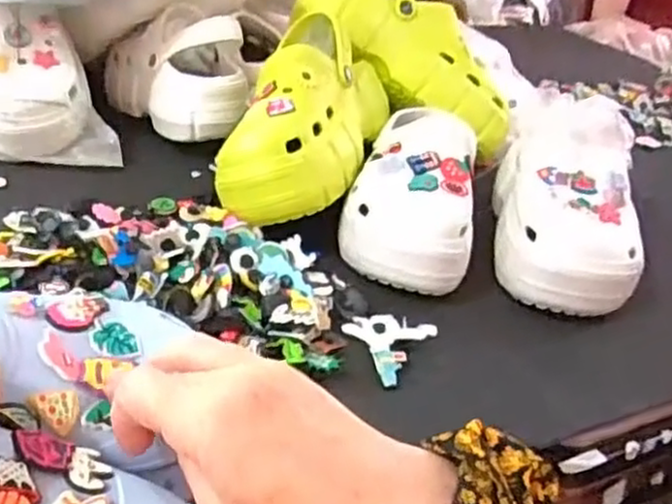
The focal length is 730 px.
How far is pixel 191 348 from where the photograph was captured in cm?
32.1

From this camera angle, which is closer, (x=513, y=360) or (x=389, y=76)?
(x=513, y=360)

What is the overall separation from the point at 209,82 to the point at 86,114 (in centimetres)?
13.4

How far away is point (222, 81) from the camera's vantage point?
0.773m

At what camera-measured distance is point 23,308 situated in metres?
0.348

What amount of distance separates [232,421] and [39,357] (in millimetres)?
117

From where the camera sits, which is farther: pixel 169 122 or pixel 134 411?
pixel 169 122

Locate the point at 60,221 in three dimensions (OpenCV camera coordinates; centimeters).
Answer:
(-22.0, -2.5, 56.9)

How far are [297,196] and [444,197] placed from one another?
0.120 meters

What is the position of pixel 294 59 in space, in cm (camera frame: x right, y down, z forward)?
(-3.8, -17.1, 65.7)

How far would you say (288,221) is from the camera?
23.92 inches

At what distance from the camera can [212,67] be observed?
81.4 centimetres

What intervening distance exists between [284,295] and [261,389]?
26.5cm

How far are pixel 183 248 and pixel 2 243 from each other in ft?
0.460

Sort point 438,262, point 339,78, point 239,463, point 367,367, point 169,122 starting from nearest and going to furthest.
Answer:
point 239,463 → point 367,367 → point 438,262 → point 339,78 → point 169,122

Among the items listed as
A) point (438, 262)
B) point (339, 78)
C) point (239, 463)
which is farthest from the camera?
point (339, 78)

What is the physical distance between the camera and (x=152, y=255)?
0.539m

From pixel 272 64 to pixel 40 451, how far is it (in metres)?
0.455

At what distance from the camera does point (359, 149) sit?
68.2 cm

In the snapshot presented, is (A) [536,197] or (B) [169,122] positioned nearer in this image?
(A) [536,197]

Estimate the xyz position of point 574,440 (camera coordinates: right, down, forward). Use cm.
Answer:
(16.4, 13.1, 52.3)

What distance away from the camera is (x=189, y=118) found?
2.514 ft

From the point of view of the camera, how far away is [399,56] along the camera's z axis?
2.597ft
